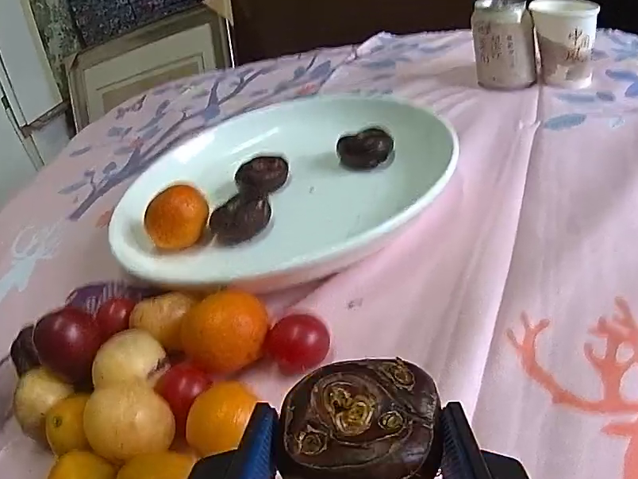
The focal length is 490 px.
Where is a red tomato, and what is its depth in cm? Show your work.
Position in the image: (297, 341)
Edges: (277, 362), (322, 321)
Span in pixels = √((322 - 277)² + (362 - 321)²) = 61 px
True span ≈ 2.9 cm
Distance from the camera = focal length · true span / span in pixels = 490 · 2.9 / 61 = 23.3 cm
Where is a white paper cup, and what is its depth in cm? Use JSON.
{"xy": [562, 21], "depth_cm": 38.6}
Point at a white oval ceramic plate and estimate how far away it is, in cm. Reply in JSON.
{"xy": [332, 215], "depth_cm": 32.5}
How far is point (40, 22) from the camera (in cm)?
121.1
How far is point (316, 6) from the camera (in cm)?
114.7
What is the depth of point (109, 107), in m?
1.35
